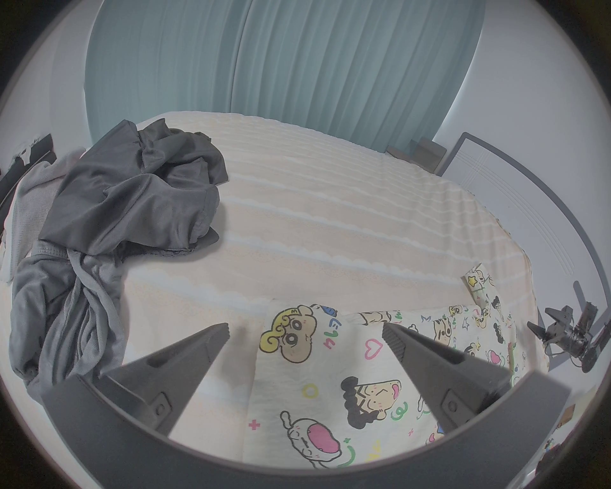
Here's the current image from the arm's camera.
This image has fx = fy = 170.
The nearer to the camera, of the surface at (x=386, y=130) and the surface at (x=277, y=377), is the surface at (x=277, y=377).
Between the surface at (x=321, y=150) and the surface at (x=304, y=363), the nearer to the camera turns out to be the surface at (x=304, y=363).
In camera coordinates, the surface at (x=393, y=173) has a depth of 24.3in.
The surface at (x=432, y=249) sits 11.9in from the camera.
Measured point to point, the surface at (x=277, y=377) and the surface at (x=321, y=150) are 25.2in apart.
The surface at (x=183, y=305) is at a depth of 5.0in.
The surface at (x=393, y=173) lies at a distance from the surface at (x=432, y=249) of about 17.9in.
